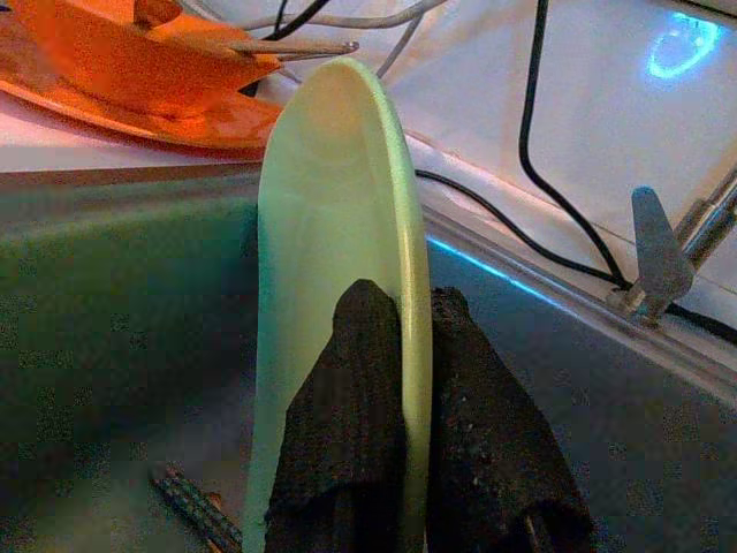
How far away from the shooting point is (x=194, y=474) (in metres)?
0.29

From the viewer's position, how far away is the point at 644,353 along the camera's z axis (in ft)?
0.95

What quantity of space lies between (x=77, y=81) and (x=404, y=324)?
0.29m

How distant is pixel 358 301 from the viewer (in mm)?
82

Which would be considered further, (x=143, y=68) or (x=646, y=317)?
(x=646, y=317)

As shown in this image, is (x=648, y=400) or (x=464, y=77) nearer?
(x=648, y=400)

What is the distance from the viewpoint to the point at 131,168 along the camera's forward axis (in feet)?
0.74

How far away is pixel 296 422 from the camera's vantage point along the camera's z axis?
0.209 feet

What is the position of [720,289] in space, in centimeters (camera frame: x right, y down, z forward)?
(27.2, 1.5, 35.3)

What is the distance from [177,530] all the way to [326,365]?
25.8 cm

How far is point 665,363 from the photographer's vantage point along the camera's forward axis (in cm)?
28.6

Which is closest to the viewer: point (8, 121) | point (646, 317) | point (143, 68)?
point (8, 121)

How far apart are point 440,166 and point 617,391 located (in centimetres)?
22.7

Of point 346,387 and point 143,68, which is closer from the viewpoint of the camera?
point 346,387

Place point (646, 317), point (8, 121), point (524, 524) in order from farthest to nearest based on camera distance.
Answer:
1. point (646, 317)
2. point (8, 121)
3. point (524, 524)

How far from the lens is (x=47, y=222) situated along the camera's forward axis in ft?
0.56

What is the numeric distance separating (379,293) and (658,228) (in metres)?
0.27

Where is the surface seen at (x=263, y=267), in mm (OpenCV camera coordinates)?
(-54, -1, 240)

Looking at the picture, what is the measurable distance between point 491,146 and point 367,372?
365 millimetres

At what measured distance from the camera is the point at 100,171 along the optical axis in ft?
0.70

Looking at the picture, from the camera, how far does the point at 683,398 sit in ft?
0.93

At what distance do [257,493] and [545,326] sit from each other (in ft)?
0.68

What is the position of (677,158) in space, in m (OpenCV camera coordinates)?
(0.226, -0.081, 0.333)
